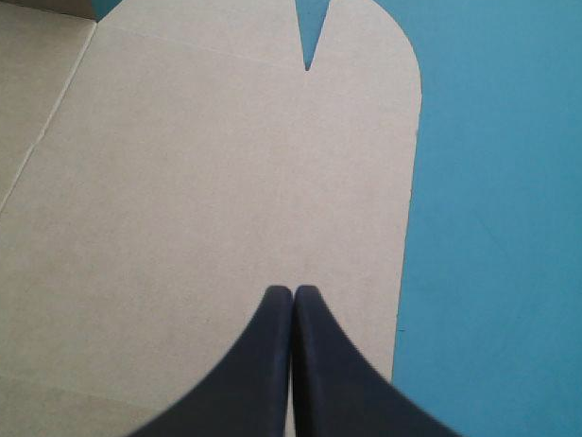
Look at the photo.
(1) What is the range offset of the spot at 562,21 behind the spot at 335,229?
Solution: I'd say 98 mm.
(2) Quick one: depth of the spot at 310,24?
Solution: Somewhere near 413 mm.
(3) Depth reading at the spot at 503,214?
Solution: About 364 mm from the camera.
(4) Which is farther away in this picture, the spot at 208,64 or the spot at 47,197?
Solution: Looks like the spot at 208,64.
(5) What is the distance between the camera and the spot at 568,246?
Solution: Roughly 359 mm from the viewpoint.
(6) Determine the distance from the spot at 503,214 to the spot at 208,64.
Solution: I get 265 mm.
